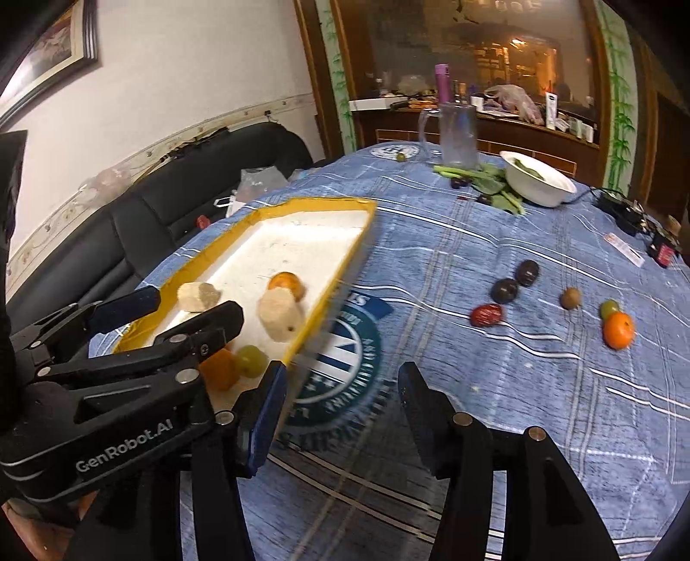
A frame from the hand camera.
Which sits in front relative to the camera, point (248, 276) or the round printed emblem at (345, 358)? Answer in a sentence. Looking at point (248, 276) and the round printed emblem at (345, 358), what sits nearer the lens is the round printed emblem at (345, 358).
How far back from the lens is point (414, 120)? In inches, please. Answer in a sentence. Point (414, 120) has a depth from the camera of 38.6 in.
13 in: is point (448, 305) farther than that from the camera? no
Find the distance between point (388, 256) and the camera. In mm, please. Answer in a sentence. The distance between the lens and point (388, 256) is 281 mm.
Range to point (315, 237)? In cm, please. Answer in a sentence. Measured from the camera, point (315, 237) is 33.4 cm away.
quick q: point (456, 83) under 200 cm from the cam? yes
